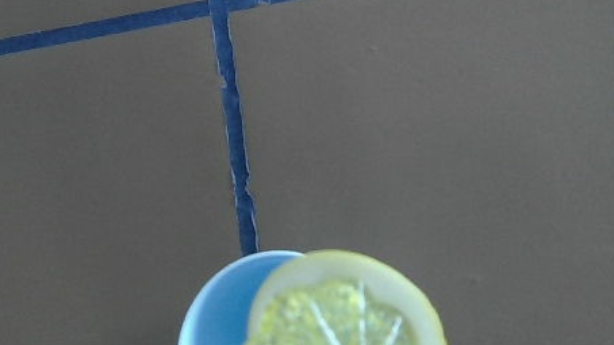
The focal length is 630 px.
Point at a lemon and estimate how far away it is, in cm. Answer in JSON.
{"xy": [346, 340], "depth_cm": 13.8}
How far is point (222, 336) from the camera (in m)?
0.253
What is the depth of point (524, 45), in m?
0.326
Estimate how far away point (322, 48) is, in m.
0.338
